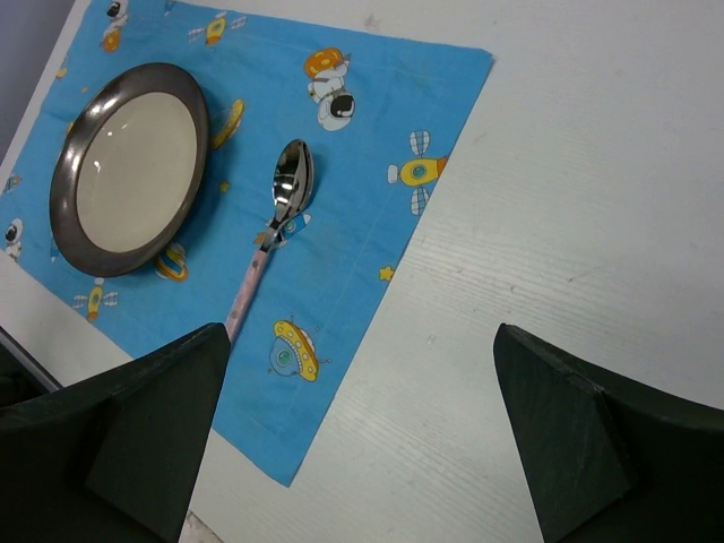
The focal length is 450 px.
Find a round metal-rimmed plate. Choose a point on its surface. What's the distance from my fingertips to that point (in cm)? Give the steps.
Where the fingertips would meet: pixel (358, 332), depth ≈ 14.9 cm
Round metal-rimmed plate: pixel (106, 186), depth ≈ 46.7 cm
Forward = object depth - fingertip depth = 46.7 - 14.9 = 31.8 cm
Right of the fingertips ≈ -26.6 cm
Down from the fingertips ≈ -10.9 cm
Distance = √(forward² + right² + down²) = √(31.8² + (-26.6)² + (-10.9)²) = 42.9 cm
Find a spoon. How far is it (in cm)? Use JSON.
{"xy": [295, 166], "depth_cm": 35.5}
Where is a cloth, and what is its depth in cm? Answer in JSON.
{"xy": [378, 104], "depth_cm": 36.0}
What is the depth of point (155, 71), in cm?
44.7
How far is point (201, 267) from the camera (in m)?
0.41
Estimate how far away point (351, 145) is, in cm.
36.3
